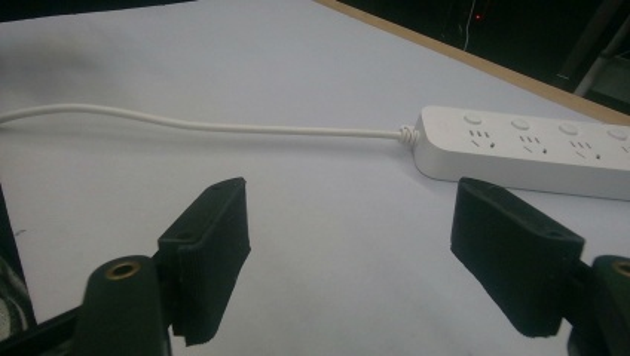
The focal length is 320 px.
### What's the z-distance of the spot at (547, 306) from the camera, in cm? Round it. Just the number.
7

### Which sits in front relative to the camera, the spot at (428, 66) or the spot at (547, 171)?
spot at (547, 171)

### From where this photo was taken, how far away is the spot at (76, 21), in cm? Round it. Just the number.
45

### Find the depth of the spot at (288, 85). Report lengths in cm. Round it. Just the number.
36

